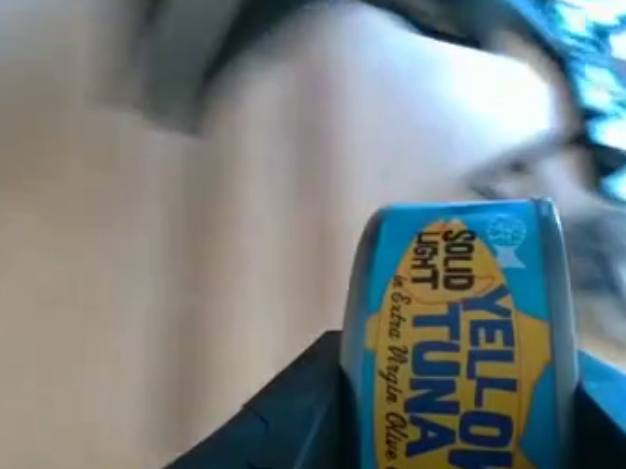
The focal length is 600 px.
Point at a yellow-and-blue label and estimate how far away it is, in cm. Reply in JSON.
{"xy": [455, 384], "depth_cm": 7.9}
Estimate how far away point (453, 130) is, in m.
0.401
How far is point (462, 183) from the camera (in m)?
0.385
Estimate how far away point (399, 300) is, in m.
0.085
